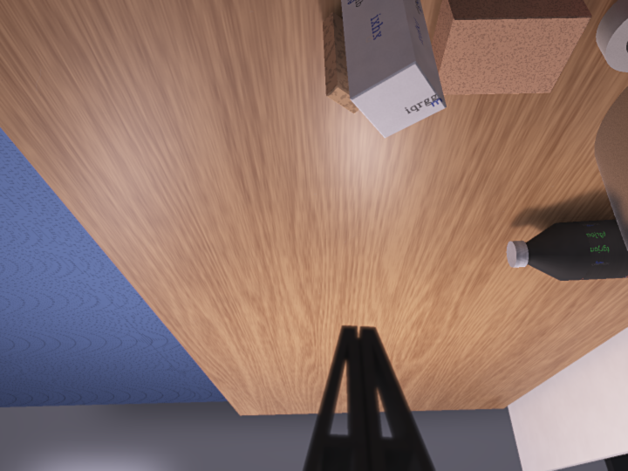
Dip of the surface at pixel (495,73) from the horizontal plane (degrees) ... 0
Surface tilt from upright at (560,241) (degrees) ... 3
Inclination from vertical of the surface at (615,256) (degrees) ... 44
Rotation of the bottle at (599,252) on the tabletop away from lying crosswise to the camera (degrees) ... 4
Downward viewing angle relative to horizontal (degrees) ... 32
